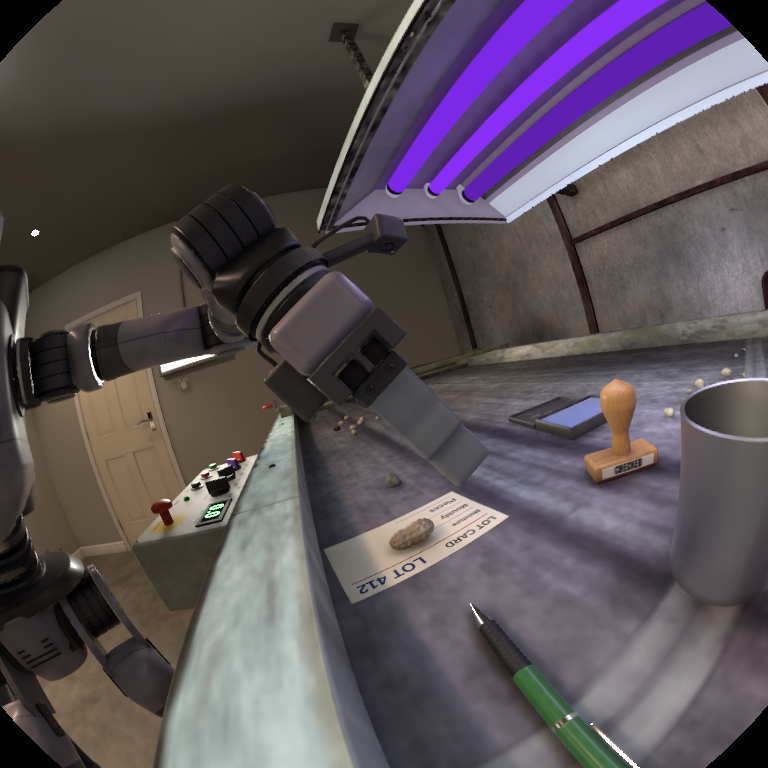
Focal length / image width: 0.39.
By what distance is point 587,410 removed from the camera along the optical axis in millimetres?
313

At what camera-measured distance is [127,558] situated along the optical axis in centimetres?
154.7

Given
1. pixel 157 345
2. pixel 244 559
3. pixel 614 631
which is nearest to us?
pixel 614 631

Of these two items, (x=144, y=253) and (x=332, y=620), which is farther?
(x=144, y=253)

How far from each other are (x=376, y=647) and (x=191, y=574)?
371 millimetres

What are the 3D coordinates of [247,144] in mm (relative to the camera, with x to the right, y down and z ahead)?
(-898, -1575, 1400)

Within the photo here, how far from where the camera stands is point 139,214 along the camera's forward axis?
153.1 centimetres

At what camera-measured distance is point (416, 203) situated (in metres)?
0.502

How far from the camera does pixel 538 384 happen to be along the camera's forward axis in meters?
0.604

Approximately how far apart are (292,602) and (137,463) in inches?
103.44

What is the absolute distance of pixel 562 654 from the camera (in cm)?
7.3

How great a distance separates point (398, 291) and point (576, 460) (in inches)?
93.13

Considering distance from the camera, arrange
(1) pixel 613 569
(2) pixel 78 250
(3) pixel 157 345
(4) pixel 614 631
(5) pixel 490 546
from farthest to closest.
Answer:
(2) pixel 78 250
(3) pixel 157 345
(5) pixel 490 546
(1) pixel 613 569
(4) pixel 614 631

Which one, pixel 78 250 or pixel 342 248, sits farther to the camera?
pixel 78 250

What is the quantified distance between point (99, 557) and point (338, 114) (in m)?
4.009

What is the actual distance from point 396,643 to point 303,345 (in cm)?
15.4

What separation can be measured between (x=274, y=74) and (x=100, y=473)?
3.079m

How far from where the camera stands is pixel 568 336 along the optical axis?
4.762ft

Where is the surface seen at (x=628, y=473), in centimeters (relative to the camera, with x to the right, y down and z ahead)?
(19.3, 7.1, 17.6)

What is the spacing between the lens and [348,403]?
126.5 centimetres

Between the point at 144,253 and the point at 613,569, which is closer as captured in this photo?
the point at 613,569

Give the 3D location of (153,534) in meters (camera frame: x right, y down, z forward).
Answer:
(-0.349, 0.228, 0.323)

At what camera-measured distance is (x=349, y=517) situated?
0.267 meters
